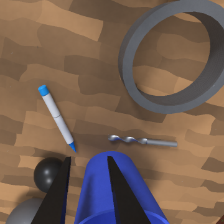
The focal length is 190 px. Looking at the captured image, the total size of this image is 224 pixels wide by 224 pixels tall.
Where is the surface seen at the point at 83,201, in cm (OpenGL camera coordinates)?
(-2.6, -8.2, -16.8)

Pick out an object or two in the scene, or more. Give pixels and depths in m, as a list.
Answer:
- pen (56, 116): 0.187 m
- cup (102, 195): 0.161 m
- ball (46, 172): 0.189 m

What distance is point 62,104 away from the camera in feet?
0.626

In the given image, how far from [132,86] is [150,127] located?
69mm

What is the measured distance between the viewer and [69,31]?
0.160 m

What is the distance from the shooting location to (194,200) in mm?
284

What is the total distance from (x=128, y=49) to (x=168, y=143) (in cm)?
12.2

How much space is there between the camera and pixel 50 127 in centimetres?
20.1

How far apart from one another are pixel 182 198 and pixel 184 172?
0.165ft

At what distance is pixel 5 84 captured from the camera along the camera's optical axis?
17.2cm

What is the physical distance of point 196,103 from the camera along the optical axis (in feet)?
0.599

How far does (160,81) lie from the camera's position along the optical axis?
194mm

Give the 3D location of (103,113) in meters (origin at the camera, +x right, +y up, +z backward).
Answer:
(-0.010, -0.002, -0.202)

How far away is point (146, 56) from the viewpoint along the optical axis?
181 mm
